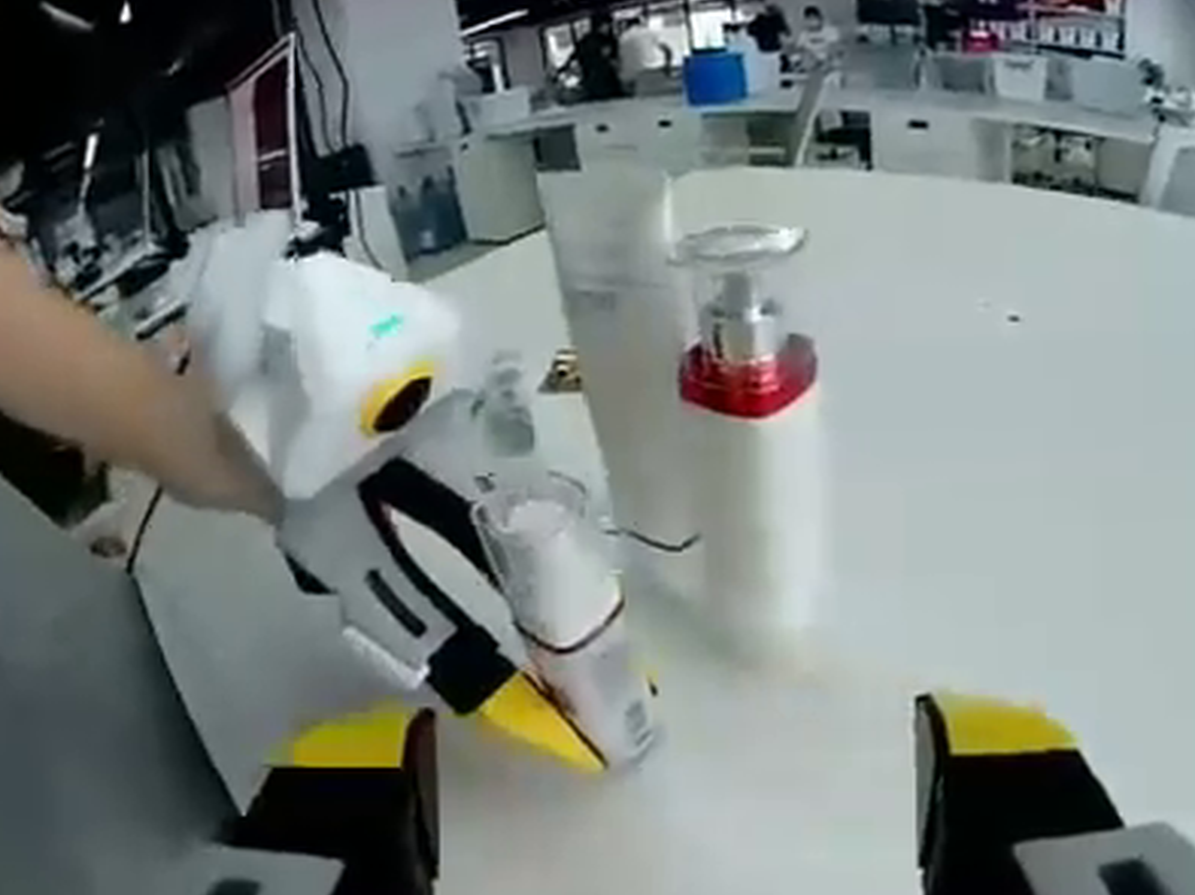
| the tall red-collared bottle near 753,441 width | 5 cm. |
